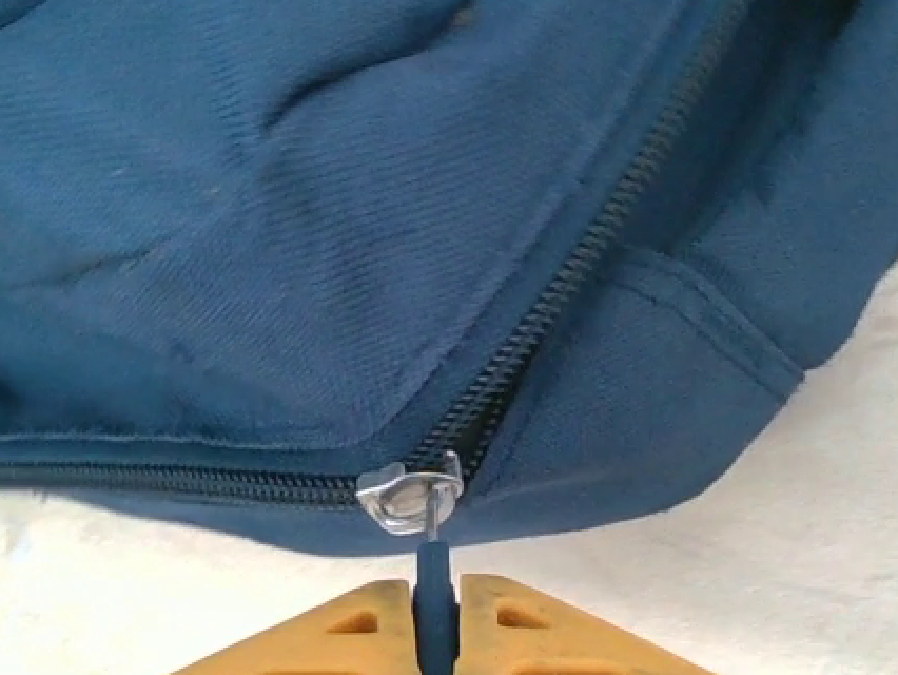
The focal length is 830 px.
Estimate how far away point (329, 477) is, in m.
0.114
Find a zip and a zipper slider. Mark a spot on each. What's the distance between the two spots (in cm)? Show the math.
Zip: pixel (466, 431), depth ≈ 10.8 cm
Zipper slider: pixel (405, 500), depth ≈ 10.4 cm
Gap in the image plane ≈ 1.1 cm
Depth gap = 10.8 - 10.4 = 0.4 cm
Total distance = √(gap in the image plane² + depth gap²) = √(1.1² + 0.4²) = 1.2 cm
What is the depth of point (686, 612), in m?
0.190
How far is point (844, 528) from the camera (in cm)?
18.8
